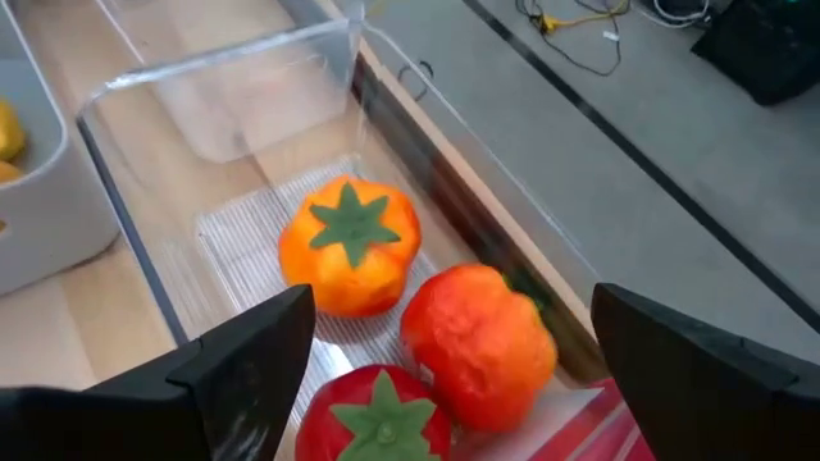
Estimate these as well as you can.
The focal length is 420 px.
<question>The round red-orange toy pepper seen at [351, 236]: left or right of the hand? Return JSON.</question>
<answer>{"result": "left"}</answer>
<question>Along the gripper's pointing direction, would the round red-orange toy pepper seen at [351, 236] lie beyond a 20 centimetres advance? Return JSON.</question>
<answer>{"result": false}</answer>
